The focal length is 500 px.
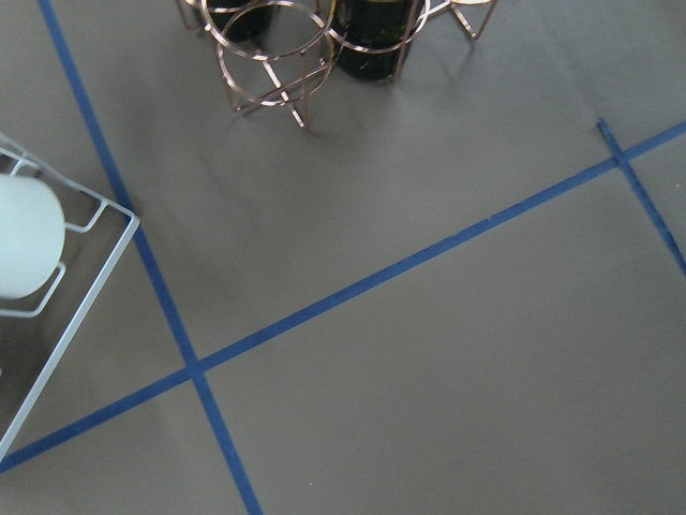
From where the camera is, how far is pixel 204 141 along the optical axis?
421 mm

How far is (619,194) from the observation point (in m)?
0.434

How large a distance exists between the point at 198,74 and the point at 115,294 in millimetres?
199

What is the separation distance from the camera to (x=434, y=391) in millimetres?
394

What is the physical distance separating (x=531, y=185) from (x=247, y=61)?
26.9cm

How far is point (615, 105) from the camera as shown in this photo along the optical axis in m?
0.450

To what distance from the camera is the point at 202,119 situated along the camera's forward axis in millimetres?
424

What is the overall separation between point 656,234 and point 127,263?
0.445m

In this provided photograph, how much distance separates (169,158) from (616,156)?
38.8cm

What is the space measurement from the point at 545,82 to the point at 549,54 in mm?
29

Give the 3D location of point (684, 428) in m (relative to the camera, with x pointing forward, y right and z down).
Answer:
(0.399, 0.275, 0.136)

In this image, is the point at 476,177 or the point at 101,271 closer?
the point at 101,271

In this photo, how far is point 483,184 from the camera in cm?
42.9

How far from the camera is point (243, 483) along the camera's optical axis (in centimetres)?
37.3

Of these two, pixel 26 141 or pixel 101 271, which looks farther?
pixel 26 141

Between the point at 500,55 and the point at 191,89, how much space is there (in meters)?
0.277

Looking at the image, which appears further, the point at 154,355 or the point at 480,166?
the point at 480,166

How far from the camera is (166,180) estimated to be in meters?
0.413

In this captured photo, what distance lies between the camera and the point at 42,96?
16.54 inches

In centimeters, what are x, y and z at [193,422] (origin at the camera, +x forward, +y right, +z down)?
(37.9, -11.4, 12.3)

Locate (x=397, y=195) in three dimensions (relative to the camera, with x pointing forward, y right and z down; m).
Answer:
(0.422, 0.045, -0.055)
